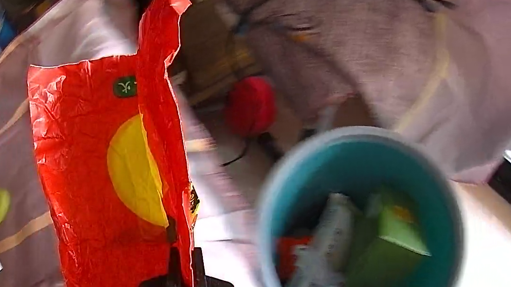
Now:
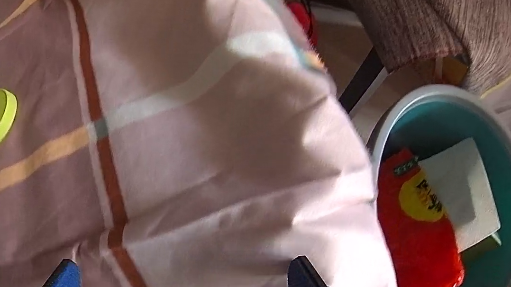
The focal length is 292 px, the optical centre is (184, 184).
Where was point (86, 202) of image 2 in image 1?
[54, 256]
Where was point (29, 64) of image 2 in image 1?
[20, 165]
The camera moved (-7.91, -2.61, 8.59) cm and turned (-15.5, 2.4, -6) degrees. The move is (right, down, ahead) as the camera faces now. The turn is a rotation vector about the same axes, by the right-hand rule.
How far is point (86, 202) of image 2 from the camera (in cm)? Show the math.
In image 1: (54, 256)
Lens distortion: too large to triangulate
Depth by eye ≈ 17.2 cm
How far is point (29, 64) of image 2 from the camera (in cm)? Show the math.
In image 1: (20, 165)
Lens distortion: too large to triangulate
Depth by eye ≈ 22.3 cm
